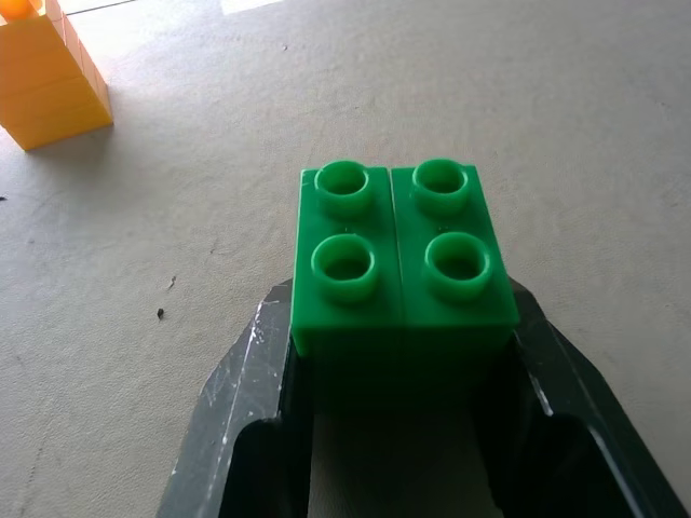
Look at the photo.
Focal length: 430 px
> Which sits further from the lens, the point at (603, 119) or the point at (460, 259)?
point at (603, 119)
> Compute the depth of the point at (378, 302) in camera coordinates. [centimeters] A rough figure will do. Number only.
6
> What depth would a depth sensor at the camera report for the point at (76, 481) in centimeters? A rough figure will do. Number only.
8
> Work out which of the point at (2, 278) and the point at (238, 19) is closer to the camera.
point at (2, 278)
